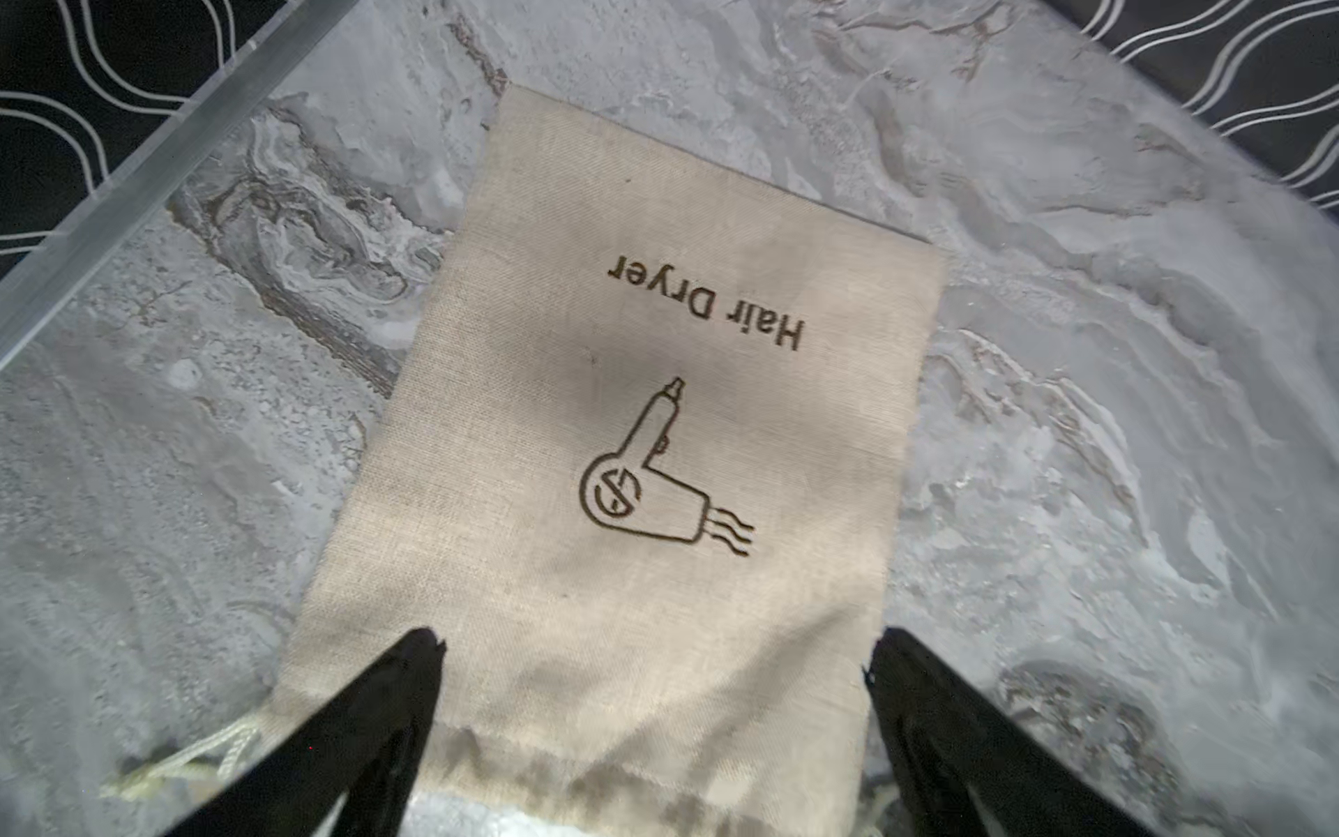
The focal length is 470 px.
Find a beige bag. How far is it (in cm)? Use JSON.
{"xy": [621, 507], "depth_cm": 18.9}
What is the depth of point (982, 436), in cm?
22.2
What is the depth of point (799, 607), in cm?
19.3
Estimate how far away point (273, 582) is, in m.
0.166
